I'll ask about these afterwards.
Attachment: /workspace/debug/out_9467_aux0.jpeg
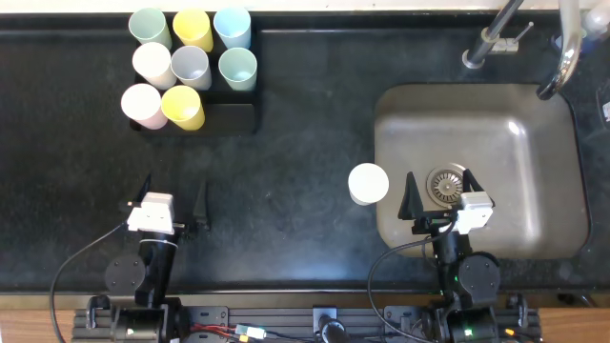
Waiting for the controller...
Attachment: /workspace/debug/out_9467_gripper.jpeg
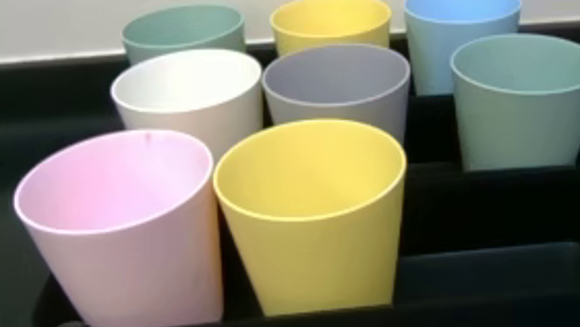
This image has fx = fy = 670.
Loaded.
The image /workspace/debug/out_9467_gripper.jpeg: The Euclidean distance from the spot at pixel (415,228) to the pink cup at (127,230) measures 6 inches.
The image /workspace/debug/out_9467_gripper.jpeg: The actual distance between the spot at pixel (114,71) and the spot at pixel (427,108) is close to 9 inches.
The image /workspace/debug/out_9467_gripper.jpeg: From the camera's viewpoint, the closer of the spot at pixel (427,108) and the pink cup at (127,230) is the pink cup at (127,230).
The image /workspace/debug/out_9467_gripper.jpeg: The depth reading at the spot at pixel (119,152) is 12 inches.
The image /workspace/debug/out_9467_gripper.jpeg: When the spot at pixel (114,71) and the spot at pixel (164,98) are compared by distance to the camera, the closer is the spot at pixel (164,98).
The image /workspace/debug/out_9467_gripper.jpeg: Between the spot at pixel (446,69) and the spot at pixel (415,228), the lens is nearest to the spot at pixel (415,228).
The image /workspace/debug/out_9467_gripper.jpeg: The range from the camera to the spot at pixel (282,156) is 12 inches.
